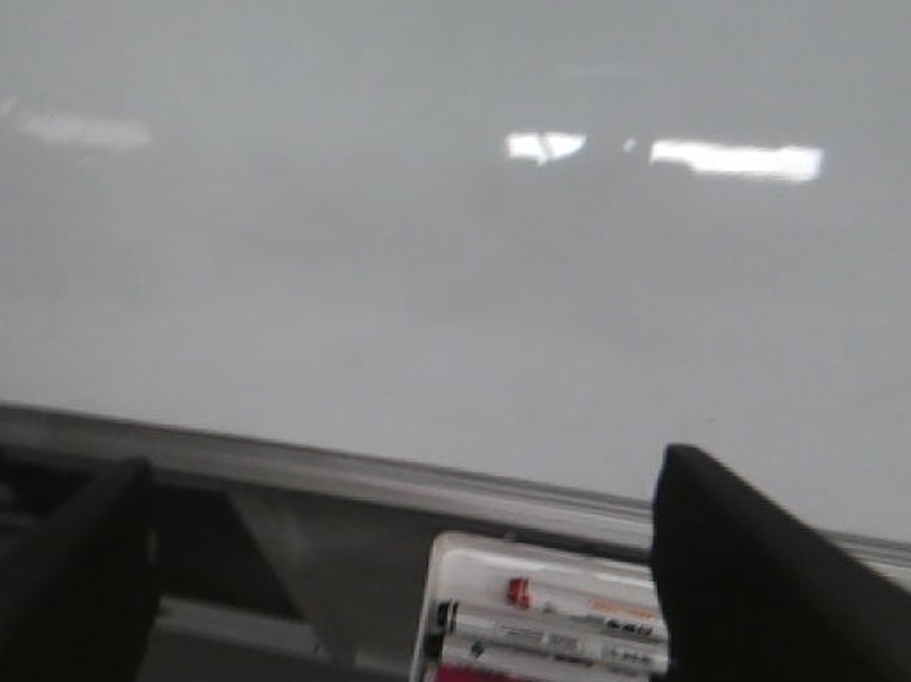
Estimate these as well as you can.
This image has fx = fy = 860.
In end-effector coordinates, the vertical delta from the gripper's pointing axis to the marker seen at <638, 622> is twenty-four centimetres down.
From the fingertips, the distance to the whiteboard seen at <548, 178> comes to nineteen centimetres.
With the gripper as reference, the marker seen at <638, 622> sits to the right.
